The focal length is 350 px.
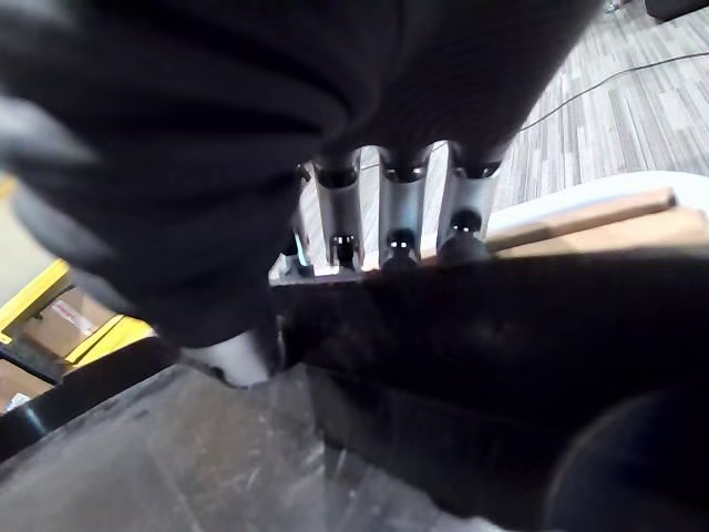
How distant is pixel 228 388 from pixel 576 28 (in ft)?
0.489

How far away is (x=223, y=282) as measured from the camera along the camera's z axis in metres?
0.074

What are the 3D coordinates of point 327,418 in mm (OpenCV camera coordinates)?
(-3, 43, 112)

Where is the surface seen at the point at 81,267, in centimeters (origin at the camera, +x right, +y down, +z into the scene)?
(-4.7, -0.3, 6.5)

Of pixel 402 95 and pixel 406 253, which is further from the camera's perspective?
pixel 406 253

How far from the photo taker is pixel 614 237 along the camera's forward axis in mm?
127

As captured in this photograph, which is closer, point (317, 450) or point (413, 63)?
point (413, 63)

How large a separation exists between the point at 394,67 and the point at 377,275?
57 millimetres

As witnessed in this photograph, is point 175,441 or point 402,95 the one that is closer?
point 402,95

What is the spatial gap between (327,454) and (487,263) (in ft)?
0.243

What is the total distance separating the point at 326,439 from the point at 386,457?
0.021 m

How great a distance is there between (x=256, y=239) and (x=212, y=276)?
0.012 meters

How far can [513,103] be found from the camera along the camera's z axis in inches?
3.06

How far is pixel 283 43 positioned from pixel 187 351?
7.5 centimetres

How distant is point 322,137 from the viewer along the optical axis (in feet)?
0.222

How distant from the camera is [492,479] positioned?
0.083 m

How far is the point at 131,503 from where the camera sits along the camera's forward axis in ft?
0.403

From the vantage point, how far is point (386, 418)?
0.336ft

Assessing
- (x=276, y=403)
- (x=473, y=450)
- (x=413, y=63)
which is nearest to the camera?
(x=413, y=63)

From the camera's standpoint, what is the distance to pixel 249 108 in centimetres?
5.3

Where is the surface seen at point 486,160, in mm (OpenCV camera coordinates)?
(44, -36, 102)

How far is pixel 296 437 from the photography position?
0.376ft

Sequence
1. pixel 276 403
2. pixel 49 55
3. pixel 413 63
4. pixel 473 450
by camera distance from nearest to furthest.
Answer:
pixel 49 55
pixel 413 63
pixel 473 450
pixel 276 403
